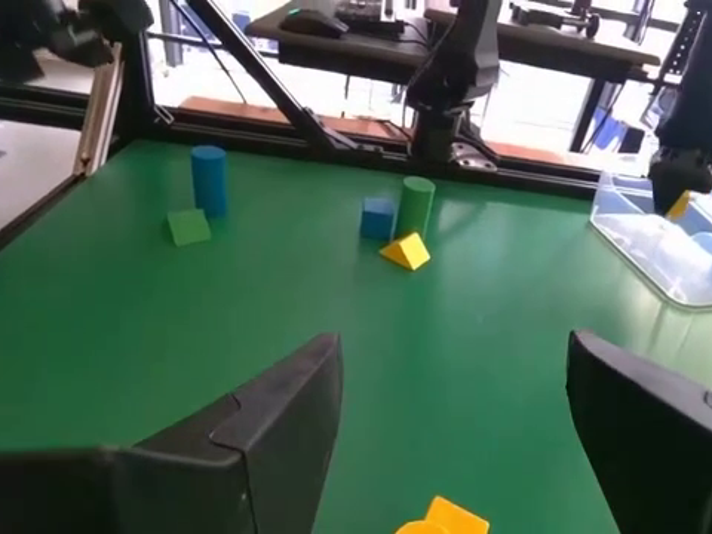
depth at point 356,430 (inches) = 12
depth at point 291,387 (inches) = 3
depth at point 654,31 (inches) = 118
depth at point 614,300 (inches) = 17
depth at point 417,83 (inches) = 23
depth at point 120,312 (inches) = 14
